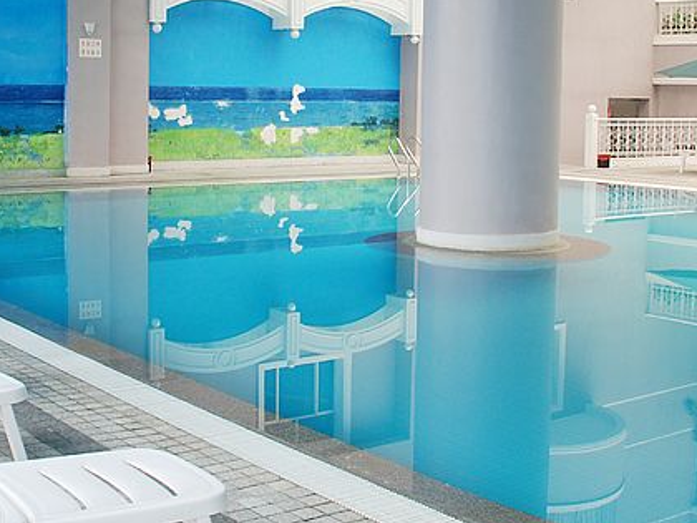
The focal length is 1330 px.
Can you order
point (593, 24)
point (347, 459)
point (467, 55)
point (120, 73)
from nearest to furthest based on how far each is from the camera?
point (347, 459) < point (467, 55) < point (120, 73) < point (593, 24)

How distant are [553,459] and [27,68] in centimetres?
1632

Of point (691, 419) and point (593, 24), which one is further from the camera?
point (593, 24)

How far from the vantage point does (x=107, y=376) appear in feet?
21.8

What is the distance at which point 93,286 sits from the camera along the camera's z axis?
10.0 meters

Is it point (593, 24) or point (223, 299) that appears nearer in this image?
point (223, 299)

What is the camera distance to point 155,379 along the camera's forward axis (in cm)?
681

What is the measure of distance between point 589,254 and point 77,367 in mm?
6311

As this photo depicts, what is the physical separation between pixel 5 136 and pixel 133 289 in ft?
36.8

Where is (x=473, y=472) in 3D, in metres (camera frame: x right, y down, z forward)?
(0.50, 0.84, 5.28)

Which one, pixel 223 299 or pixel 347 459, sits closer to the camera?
pixel 347 459

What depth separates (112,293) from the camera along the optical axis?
32.0ft

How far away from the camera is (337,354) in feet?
25.1

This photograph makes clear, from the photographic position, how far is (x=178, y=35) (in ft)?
71.6

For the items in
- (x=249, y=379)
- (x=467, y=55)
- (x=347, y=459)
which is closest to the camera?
(x=347, y=459)

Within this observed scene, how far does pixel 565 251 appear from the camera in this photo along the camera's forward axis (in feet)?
39.9

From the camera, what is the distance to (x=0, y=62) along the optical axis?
20065mm

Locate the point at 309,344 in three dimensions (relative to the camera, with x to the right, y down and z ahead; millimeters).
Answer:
(-234, 496, 7924)

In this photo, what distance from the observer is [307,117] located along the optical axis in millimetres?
23667

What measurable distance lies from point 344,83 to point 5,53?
6.45 meters

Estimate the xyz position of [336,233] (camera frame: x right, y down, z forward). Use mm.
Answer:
(-133, -297, 13969)

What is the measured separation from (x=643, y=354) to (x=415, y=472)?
282 cm

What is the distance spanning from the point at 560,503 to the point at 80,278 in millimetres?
6320
